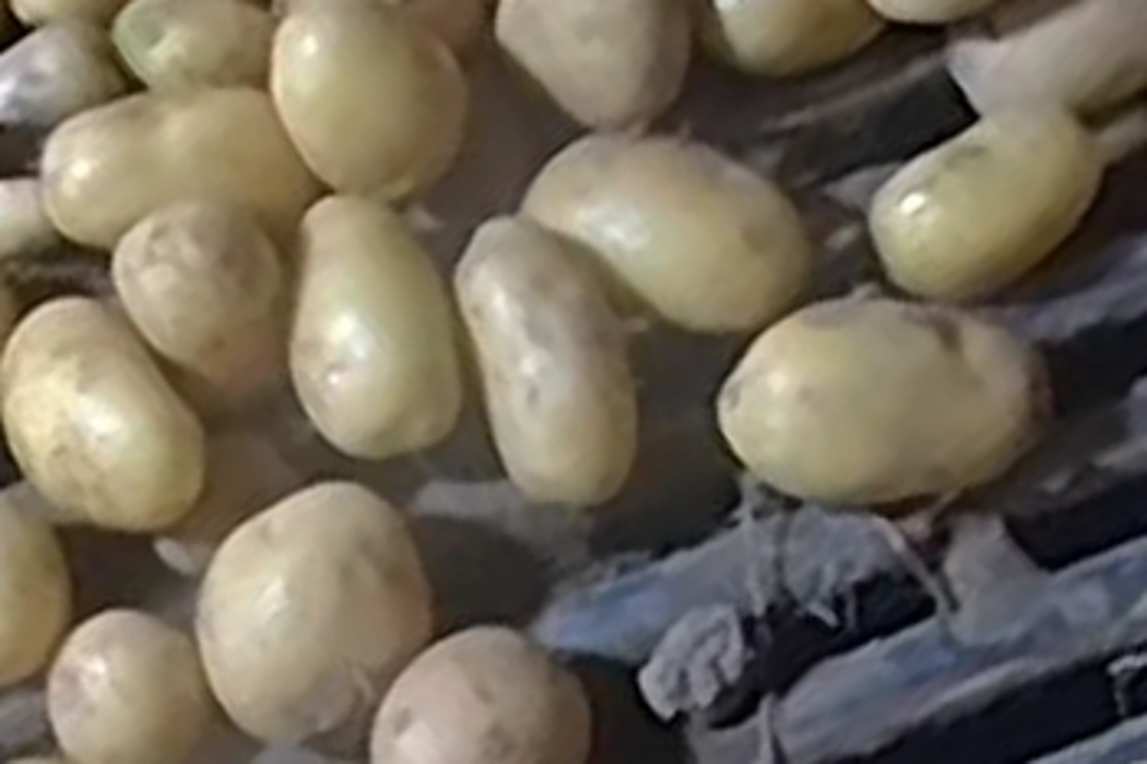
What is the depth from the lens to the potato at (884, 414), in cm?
44.1
